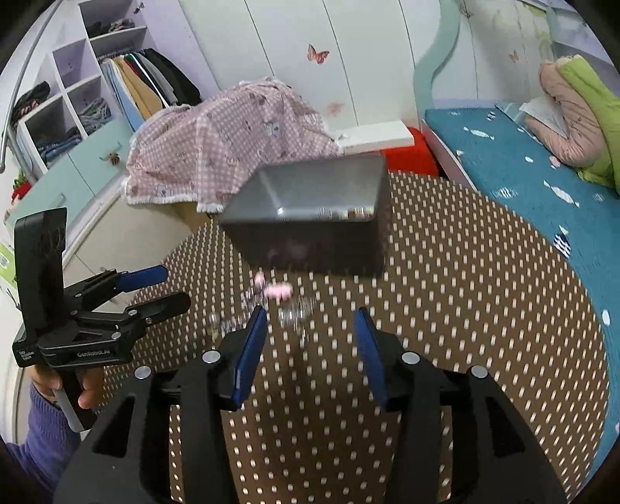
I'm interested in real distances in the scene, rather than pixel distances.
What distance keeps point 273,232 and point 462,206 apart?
19.8 centimetres

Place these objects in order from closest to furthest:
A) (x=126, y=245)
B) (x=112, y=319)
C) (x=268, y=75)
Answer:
1. (x=112, y=319)
2. (x=126, y=245)
3. (x=268, y=75)

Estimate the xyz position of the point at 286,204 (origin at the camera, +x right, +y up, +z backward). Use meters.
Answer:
(-0.028, 0.059, -0.292)

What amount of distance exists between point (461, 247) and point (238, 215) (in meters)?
0.21

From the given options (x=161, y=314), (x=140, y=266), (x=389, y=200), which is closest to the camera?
(x=161, y=314)

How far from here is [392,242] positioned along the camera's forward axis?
21.7cm

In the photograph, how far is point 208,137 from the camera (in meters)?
0.65

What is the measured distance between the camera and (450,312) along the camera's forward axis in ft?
0.50

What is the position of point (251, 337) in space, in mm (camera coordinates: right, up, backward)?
(-23, -34, -91)

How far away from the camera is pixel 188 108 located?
102.8 centimetres

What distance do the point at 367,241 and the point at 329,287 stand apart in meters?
0.06

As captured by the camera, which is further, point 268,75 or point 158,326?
point 268,75

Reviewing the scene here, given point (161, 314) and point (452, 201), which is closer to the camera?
point (161, 314)

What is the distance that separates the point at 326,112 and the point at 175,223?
1035 millimetres

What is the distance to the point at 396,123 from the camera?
3.790 ft

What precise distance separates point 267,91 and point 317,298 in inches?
41.45

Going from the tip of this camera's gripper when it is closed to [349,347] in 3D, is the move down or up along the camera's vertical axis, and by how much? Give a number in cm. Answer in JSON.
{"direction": "down", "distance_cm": 3.2}

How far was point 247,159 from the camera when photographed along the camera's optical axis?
818 mm

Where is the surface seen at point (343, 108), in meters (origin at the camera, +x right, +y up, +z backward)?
(0.199, 0.841, -1.209)

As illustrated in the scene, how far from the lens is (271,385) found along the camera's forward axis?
0.16 m

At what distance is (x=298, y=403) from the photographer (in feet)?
0.47

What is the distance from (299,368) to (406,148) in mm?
1150

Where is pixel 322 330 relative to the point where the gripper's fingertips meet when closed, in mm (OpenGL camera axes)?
(9, -23, -51)

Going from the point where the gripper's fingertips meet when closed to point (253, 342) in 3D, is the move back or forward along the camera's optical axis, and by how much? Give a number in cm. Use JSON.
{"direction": "back", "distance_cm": 3.9}

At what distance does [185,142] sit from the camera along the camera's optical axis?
0.69 metres

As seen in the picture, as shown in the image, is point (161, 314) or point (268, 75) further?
point (268, 75)

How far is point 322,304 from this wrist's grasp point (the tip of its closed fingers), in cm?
6.7
